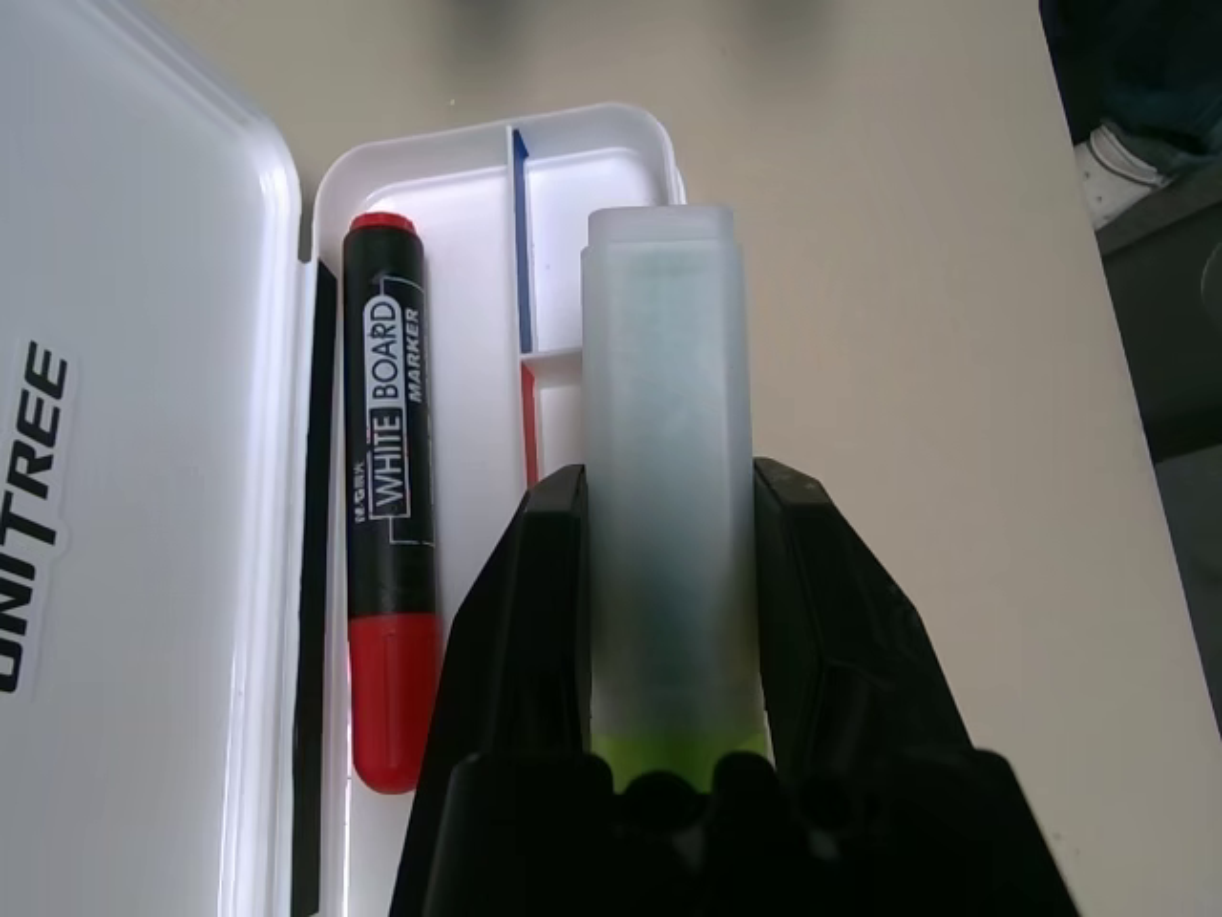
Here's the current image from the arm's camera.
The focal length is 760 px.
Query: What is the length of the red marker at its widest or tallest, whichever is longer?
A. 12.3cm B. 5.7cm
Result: A
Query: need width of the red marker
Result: 1.7cm
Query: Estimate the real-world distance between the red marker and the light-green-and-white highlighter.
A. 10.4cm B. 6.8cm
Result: B
